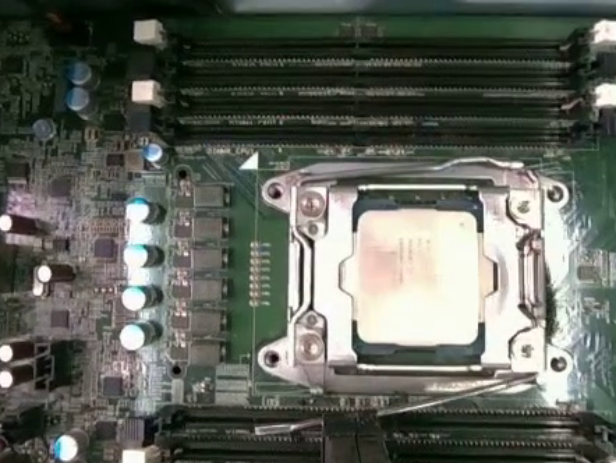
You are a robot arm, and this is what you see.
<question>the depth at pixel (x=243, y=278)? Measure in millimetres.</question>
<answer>187 millimetres</answer>
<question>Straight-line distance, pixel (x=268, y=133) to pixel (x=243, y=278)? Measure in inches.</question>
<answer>2.0 inches</answer>
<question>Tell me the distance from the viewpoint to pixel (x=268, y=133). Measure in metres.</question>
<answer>0.188 metres</answer>
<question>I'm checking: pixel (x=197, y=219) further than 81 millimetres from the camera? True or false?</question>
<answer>true</answer>
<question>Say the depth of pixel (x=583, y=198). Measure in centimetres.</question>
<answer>18.3 centimetres</answer>
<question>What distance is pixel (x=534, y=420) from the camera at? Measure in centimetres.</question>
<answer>17.7 centimetres</answer>
